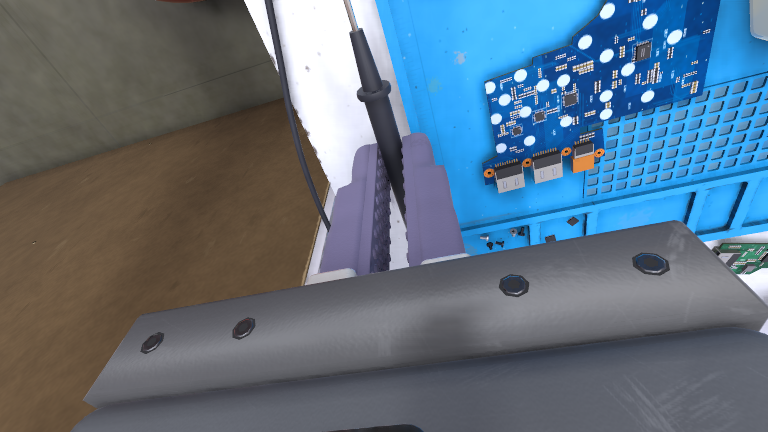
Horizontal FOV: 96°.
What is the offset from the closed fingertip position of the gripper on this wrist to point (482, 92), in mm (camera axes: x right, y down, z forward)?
(42, -34, 16)

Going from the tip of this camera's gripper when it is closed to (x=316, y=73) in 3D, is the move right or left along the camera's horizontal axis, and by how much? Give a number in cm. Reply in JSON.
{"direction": "left", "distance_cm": 3.7}

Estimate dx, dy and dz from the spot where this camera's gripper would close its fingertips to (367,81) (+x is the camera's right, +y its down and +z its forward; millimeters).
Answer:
(-11, -23, -28)

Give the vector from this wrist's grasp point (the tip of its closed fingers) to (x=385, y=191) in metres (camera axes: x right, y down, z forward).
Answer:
(-0.004, 0.015, -0.017)

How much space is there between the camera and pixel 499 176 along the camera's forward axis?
0.19 m

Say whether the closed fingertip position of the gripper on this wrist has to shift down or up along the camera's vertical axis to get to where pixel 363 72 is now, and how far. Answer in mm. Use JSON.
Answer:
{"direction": "up", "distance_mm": 25}

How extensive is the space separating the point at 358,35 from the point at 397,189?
0.203ft

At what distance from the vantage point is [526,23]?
5.82 inches

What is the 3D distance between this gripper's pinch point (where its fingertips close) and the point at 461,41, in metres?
0.06

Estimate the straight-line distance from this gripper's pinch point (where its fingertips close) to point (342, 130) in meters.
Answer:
0.05

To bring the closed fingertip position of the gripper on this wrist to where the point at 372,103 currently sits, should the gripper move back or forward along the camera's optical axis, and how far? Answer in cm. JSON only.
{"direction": "back", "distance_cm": 2.4}

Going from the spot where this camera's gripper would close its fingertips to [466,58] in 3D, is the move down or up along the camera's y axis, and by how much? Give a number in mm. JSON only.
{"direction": "up", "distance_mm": 46}

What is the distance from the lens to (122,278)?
465 millimetres

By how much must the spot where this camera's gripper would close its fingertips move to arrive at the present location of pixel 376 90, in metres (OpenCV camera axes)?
(-0.008, -0.020, -0.027)

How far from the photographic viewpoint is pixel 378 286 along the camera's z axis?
2.61 inches

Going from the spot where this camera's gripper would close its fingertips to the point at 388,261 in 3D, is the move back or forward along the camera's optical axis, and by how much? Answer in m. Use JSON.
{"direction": "back", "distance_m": 0.039}

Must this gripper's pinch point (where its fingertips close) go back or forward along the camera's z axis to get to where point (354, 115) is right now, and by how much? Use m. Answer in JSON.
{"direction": "forward", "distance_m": 0.027}

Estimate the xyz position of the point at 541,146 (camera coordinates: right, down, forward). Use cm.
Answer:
(8.0, -3.6, 17.9)
